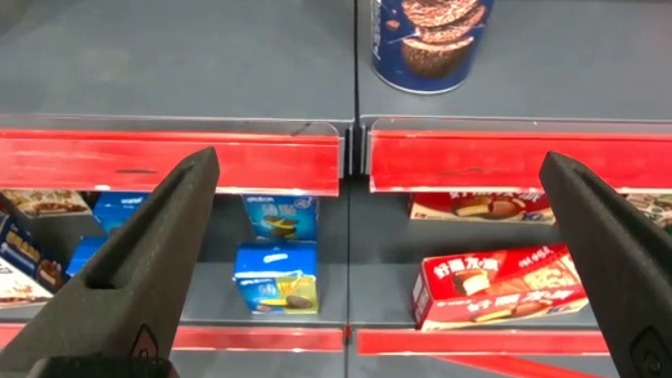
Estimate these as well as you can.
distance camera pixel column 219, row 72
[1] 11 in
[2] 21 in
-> [1] 11 in
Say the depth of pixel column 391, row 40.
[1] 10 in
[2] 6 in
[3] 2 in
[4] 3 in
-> [1] 10 in
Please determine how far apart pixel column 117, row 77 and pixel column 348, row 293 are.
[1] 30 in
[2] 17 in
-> [2] 17 in
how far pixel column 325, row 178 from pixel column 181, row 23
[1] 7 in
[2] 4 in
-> [1] 7 in
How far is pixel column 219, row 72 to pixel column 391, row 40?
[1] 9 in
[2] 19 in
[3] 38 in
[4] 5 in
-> [4] 5 in
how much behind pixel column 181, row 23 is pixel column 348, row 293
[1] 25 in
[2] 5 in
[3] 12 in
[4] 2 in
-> [3] 12 in
